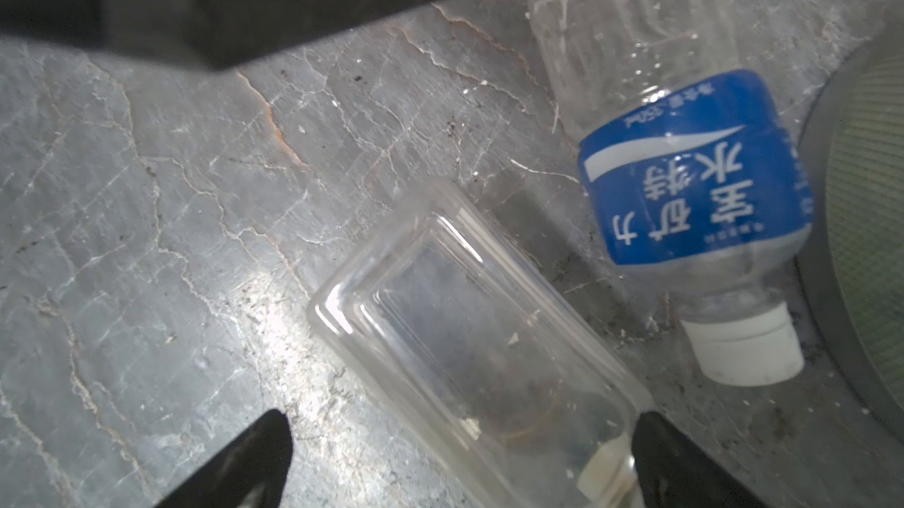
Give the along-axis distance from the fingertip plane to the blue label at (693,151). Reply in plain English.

The approach-axis offset between the TCP and the blue label at (693,151) is 4.1 cm.

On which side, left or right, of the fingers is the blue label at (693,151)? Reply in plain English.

With respect to the fingers, the blue label at (693,151) is located on the right.

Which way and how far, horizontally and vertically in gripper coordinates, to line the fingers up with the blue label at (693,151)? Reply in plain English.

The sideways and vertical offset from the gripper's axis to the blue label at (693,151) is 7.0 cm to the right and 5.7 cm up.

